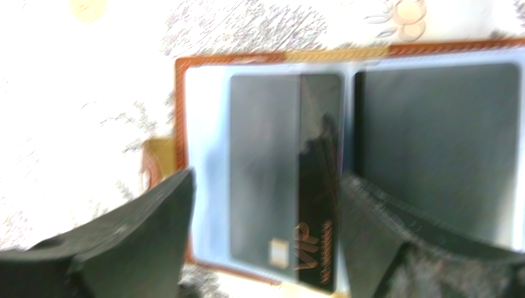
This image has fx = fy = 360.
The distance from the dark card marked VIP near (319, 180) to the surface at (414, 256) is 7.1 centimetres.
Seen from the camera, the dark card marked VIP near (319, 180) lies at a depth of 14.0 centimetres.
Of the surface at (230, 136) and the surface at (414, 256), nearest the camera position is the surface at (414, 256).
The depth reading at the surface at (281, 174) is 14.9 centimetres.
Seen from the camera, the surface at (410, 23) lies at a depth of 13.6 centimetres.
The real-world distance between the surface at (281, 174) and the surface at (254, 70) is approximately 4.5 centimetres.
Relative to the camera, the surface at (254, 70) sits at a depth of 15.1 centimetres.
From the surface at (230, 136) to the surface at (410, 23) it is 8.7 centimetres.
